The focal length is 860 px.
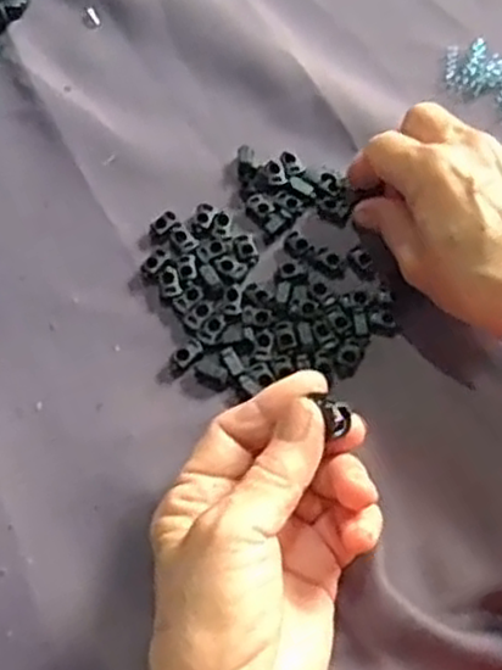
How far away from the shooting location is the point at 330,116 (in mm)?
427

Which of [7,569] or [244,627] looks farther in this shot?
[7,569]

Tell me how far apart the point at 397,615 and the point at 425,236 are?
0.144 m

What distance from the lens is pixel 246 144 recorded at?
1.401 ft

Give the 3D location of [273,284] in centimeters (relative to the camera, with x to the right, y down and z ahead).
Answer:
(1.0, -2.3, 39.3)

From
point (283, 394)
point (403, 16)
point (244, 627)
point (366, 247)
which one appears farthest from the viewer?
point (403, 16)

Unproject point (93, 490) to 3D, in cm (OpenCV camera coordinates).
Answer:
(-6.3, 6.1, 35.9)

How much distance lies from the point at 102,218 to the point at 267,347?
4.20 inches

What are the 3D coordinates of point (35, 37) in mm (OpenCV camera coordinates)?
(-118, -164, 464)

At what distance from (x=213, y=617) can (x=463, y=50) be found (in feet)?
1.044

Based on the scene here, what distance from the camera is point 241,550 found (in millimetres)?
288

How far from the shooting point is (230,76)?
17.57 inches

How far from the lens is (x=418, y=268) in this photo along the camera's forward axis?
352 mm

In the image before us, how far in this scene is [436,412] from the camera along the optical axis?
1.182 ft

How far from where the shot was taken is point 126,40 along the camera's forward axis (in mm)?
461

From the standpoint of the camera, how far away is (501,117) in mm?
429

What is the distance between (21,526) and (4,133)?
200 mm

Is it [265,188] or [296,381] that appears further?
[265,188]

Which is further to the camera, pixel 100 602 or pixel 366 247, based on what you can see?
pixel 366 247

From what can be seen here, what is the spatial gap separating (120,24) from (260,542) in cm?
30.6

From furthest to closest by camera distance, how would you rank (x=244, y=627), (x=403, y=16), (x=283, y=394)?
1. (x=403, y=16)
2. (x=283, y=394)
3. (x=244, y=627)

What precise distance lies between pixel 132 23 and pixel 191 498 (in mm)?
278

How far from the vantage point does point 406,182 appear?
1.128ft
